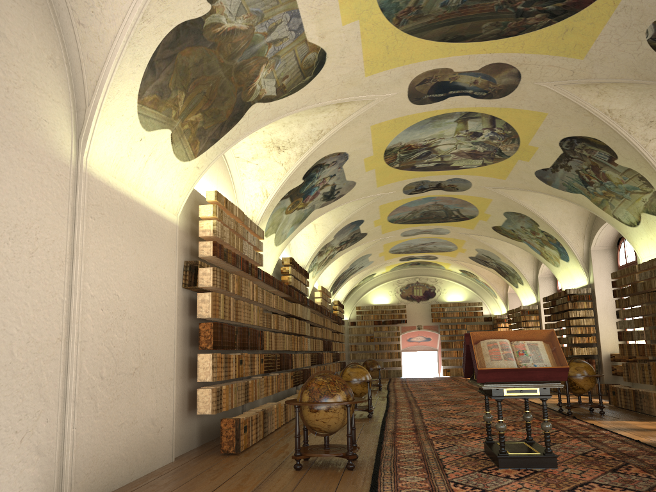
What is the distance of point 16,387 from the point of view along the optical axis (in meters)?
5.77

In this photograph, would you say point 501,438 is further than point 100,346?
Yes

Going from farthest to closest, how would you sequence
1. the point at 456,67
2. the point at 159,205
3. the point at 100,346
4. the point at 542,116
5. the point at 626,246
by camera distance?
1. the point at 626,246
2. the point at 542,116
3. the point at 456,67
4. the point at 159,205
5. the point at 100,346

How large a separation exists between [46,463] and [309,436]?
254 inches

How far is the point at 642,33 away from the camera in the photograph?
32.1 ft

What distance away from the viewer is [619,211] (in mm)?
16338

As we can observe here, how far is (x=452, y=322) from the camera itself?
124ft

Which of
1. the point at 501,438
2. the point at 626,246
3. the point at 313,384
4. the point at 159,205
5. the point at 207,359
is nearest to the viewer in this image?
the point at 501,438

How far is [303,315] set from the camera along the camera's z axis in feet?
66.3

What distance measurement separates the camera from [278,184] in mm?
14281

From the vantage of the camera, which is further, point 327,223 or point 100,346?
point 327,223

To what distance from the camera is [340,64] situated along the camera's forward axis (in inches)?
420

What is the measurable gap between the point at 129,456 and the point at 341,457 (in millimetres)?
3031

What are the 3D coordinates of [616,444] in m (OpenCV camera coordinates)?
(4.96, 3.22, 9.75)

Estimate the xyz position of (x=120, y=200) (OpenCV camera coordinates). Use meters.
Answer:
(-2.92, -0.80, 8.02)

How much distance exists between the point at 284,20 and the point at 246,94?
160cm

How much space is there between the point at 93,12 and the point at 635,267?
560 inches

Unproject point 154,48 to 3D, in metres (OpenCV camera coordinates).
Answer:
(-2.25, -2.70, 7.34)

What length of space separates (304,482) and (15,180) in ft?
16.8

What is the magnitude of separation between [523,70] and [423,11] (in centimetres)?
326

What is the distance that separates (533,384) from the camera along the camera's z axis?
317 inches

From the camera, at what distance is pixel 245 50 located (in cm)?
879

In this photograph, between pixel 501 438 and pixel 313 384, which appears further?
pixel 313 384
